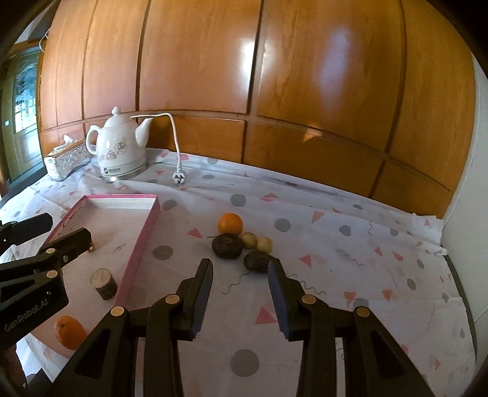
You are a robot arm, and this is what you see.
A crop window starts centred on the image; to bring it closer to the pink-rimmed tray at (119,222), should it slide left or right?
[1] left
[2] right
1
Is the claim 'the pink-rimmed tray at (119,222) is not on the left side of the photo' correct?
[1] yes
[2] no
2
